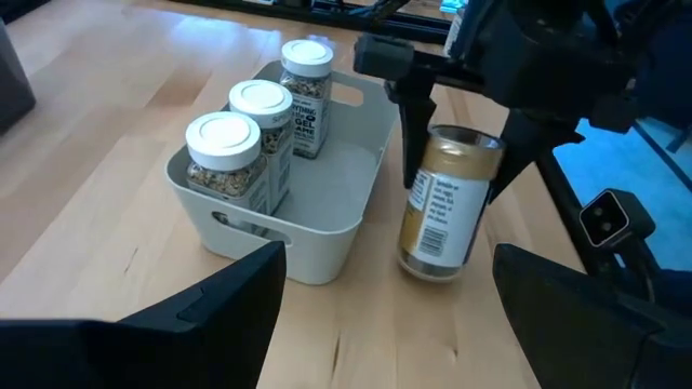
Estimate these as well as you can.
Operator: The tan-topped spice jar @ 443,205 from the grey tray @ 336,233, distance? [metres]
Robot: Best guess: 0.076 metres.
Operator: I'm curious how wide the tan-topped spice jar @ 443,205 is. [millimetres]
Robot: Close to 52 millimetres.
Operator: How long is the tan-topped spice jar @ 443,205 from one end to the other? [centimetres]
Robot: Roughly 11.4 centimetres.
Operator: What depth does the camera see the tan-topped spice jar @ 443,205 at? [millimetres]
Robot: It's 236 millimetres away.
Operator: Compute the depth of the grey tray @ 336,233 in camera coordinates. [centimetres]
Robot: Estimated at 21.9 centimetres.
